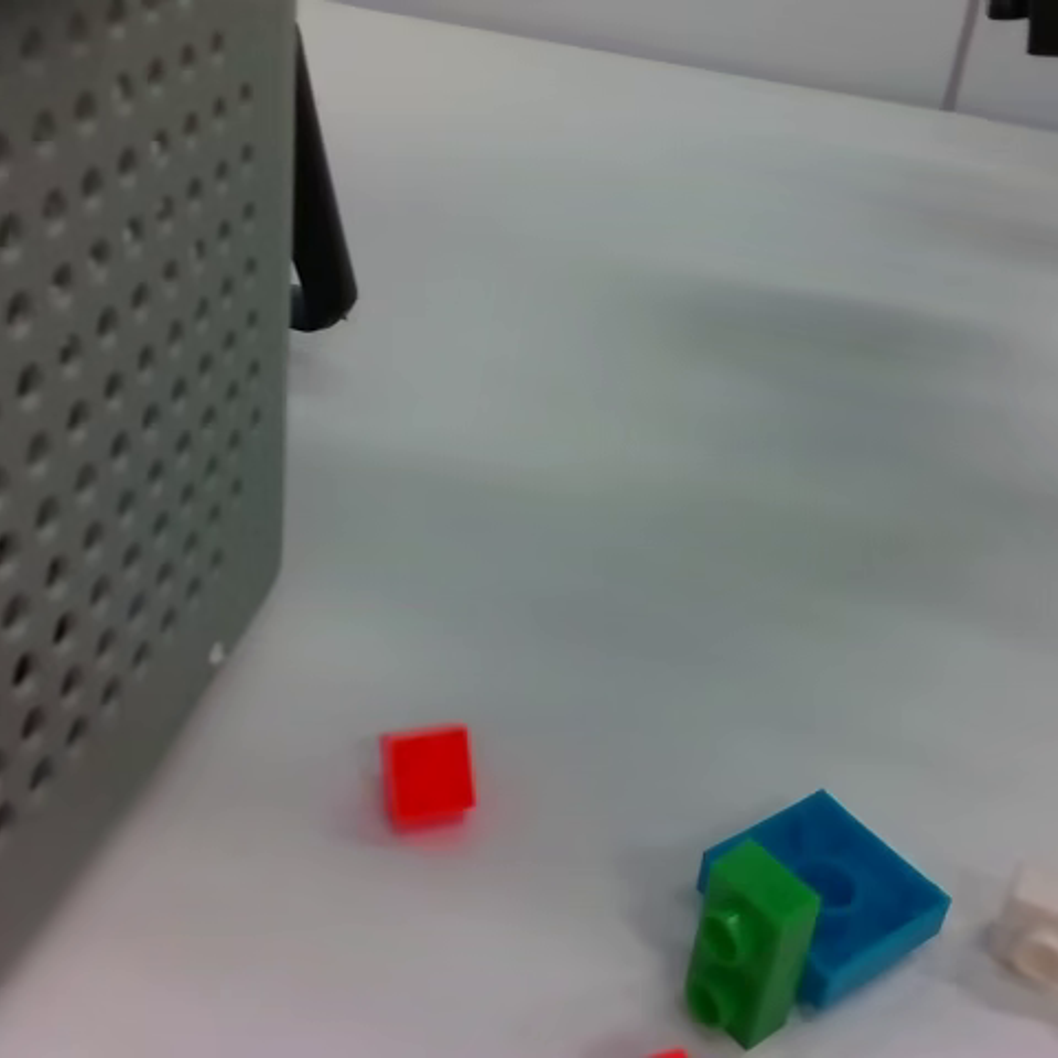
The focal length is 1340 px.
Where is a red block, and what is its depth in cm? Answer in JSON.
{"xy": [428, 787], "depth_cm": 25.2}
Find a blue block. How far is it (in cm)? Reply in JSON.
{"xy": [880, 909], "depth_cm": 23.4}
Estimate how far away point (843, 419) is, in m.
0.417
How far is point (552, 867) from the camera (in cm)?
25.1
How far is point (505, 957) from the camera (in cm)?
23.3
